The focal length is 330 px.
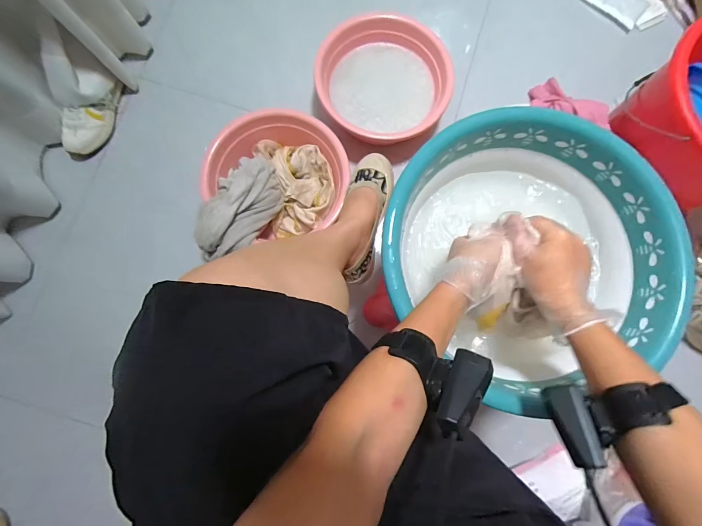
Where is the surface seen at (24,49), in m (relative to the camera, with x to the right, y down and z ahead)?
(-0.681, -0.447, 0.685)

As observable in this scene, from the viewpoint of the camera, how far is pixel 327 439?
0.734ft

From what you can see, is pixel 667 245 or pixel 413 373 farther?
pixel 667 245

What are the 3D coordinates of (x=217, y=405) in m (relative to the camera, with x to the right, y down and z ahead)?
(-0.074, 0.079, 0.182)

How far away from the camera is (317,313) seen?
0.240 meters

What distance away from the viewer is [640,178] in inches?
16.53

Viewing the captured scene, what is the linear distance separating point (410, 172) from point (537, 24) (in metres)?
0.847

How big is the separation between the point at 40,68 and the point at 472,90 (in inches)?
39.87

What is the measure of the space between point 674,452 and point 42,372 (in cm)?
114.8

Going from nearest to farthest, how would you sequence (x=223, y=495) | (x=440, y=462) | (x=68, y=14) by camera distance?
(x=223, y=495) < (x=440, y=462) < (x=68, y=14)

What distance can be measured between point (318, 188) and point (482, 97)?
505 millimetres

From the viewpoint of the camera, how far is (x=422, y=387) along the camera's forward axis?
0.913 feet

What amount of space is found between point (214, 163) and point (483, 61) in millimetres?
738

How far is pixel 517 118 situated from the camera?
425 mm

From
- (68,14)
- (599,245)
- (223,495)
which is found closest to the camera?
(223,495)

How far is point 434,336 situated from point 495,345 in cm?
21.9

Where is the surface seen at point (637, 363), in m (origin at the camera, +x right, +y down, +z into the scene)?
(0.261, 0.092, 0.299)

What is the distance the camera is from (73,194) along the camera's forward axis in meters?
0.752

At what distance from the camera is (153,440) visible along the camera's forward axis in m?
0.167

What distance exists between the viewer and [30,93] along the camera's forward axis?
0.728m

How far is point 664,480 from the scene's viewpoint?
0.826 feet

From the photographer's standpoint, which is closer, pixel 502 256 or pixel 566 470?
pixel 502 256

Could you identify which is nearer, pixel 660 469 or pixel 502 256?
pixel 660 469
